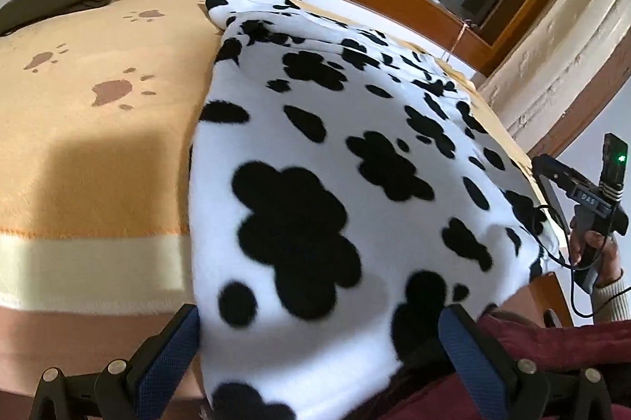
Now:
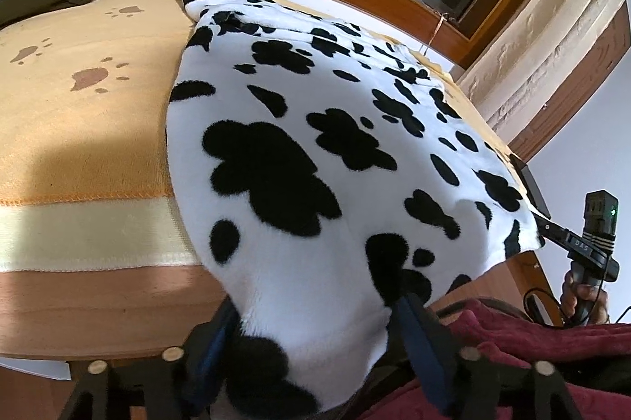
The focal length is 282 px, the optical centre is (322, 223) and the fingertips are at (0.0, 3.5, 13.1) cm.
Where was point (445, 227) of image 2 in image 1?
[479, 259]
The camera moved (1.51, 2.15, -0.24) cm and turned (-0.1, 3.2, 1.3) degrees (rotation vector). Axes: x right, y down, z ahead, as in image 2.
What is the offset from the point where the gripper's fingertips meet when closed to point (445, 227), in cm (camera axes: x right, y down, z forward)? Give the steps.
In image 1: (479, 259)
Lens distortion: too large to triangulate
Depth ≈ 20.2 cm
Right of the camera ≈ 9.5 cm
Down from the camera ≈ 0.3 cm
From the fingertips = (right, down, depth) - fingertips = (9.5, 0.3, 20.2) - (0.0, 3.5, 13.1) = (9.5, -3.2, 7.1) cm
Between the fingers? no
